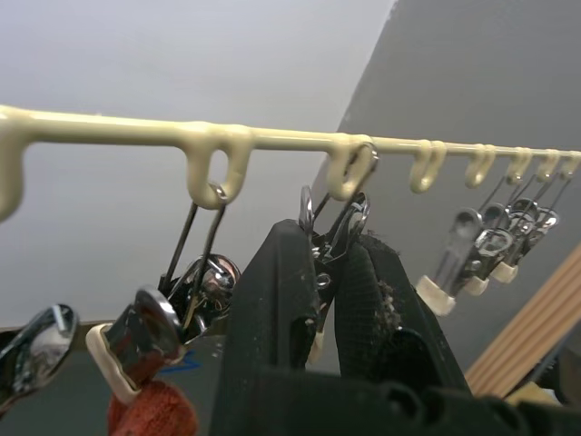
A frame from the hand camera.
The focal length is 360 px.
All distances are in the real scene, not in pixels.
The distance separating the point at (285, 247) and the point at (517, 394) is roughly 45.5 centimetres.
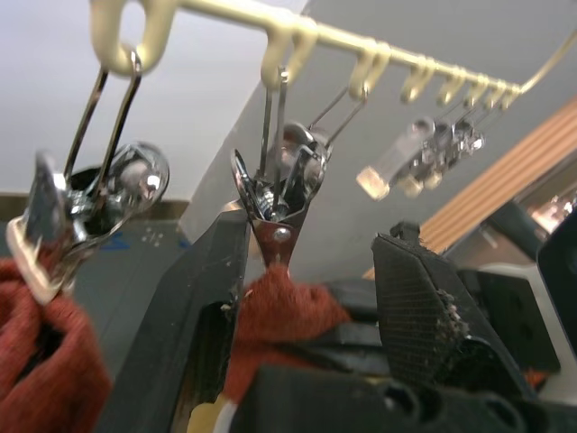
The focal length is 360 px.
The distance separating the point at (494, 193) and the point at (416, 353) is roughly 44.8 centimetres.
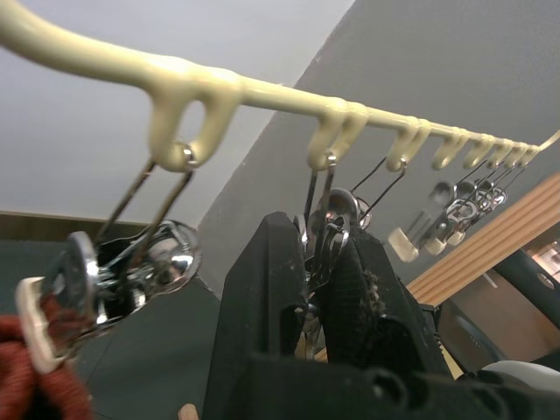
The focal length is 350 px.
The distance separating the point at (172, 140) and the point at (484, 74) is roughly 75.0 centimetres.
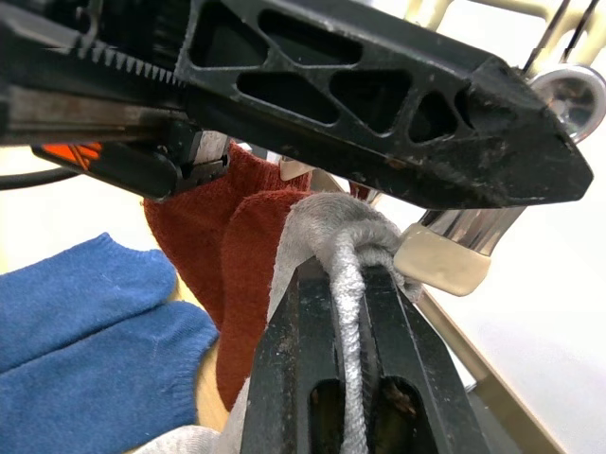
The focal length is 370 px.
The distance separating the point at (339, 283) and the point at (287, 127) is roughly 3.0 centimetres.
